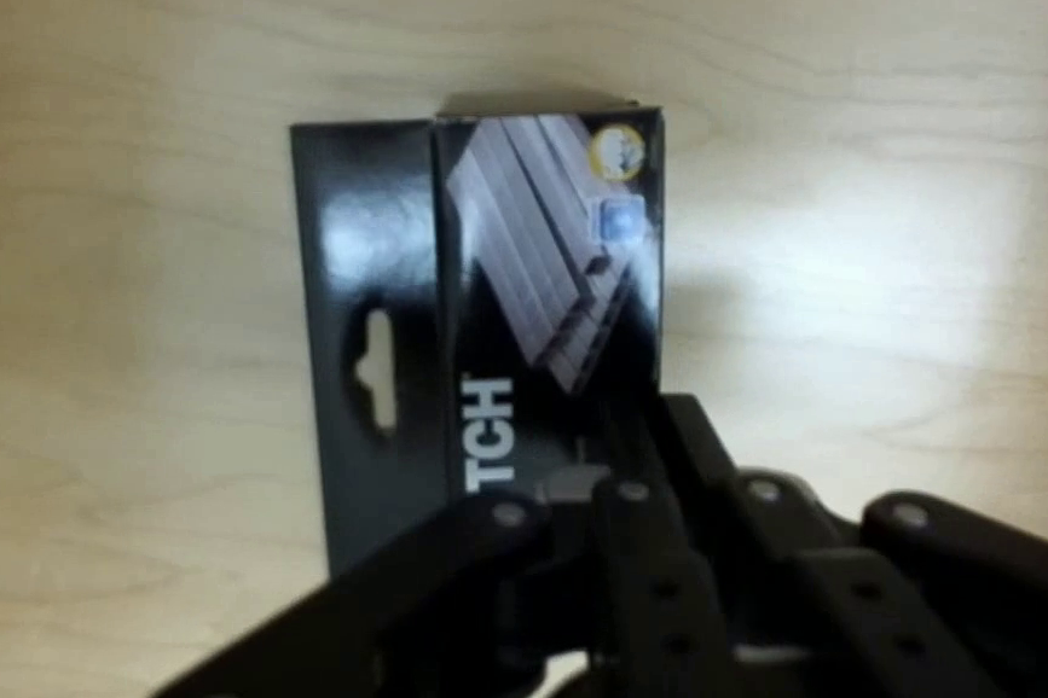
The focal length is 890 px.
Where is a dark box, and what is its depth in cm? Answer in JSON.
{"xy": [478, 217], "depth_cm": 15.3}
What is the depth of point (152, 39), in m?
0.177
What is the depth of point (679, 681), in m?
0.082
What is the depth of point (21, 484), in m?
0.204
